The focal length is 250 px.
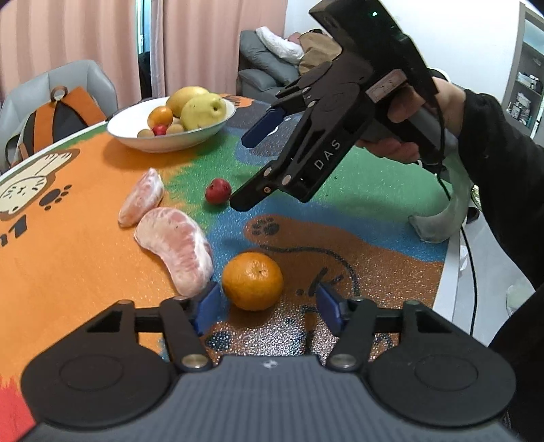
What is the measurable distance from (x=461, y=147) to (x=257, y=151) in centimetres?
25.4

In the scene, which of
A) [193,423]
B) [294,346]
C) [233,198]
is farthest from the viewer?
[233,198]

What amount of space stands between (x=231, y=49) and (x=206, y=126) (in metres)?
1.915

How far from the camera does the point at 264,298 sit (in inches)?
5.82

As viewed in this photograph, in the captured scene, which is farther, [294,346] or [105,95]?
[105,95]

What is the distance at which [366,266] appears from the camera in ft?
0.663

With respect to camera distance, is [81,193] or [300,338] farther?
[81,193]

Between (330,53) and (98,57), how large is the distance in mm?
1728

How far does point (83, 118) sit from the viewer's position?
0.531 meters

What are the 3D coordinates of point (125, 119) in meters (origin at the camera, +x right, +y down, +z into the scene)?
(-0.235, -0.175, 0.339)

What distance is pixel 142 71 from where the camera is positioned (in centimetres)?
131.9

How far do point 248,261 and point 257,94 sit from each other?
2.051 m

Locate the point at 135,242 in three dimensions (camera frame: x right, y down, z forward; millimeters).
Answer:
(-117, 13, 200)

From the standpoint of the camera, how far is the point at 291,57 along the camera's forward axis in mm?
1756

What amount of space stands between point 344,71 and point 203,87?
6.202ft

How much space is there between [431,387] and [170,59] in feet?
6.066

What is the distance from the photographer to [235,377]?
0.051 metres

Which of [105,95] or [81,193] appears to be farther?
[105,95]

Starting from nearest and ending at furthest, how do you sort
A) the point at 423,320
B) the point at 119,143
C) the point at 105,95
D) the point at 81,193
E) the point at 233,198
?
the point at 423,320
the point at 233,198
the point at 81,193
the point at 119,143
the point at 105,95

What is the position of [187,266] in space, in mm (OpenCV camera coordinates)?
(-57, 27, 170)

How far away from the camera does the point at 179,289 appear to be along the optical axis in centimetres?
16.3

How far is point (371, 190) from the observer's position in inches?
11.34

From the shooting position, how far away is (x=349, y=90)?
138 millimetres
